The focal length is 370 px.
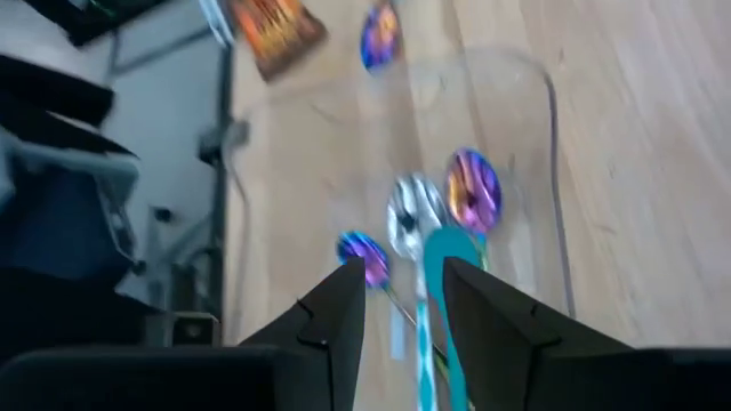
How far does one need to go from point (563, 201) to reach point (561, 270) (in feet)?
0.143

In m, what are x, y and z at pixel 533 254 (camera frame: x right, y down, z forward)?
(0.105, 0.029, 0.232)

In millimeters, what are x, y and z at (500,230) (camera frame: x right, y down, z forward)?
(88, 15, 243)

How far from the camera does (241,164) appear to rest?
13.65 inches

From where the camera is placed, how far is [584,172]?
0.234 metres

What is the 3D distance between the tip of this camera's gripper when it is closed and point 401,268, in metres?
0.153

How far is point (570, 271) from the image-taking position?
0.222 meters

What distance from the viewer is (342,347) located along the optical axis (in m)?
0.067

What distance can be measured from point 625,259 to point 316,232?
207mm

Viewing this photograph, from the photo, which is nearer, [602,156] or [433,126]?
[602,156]

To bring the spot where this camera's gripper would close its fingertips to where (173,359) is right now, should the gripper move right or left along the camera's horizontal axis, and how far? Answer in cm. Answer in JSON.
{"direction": "left", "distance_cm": 2.9}

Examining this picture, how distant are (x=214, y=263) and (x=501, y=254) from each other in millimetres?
239

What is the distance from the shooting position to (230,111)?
0.372 metres

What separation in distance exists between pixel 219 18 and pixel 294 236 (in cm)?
26.2

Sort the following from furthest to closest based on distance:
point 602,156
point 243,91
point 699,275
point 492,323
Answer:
point 243,91 → point 602,156 → point 699,275 → point 492,323

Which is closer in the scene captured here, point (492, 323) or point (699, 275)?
point (492, 323)

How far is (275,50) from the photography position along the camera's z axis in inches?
13.92

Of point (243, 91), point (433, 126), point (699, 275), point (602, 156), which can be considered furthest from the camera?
point (243, 91)

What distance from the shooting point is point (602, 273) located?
0.215 m

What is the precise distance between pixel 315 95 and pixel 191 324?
21.7 cm

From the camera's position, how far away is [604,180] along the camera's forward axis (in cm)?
22.8

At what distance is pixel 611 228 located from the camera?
0.721 ft

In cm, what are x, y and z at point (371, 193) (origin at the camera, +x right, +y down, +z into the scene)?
(0.4, -1.1, 28.7)

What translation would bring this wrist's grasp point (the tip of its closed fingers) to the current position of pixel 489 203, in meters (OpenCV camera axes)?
(0.066, -0.021, 0.121)

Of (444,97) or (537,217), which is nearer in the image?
(537,217)

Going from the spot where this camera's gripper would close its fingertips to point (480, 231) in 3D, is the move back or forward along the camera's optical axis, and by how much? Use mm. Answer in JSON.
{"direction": "forward", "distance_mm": 125}

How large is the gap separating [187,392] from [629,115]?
0.923 feet
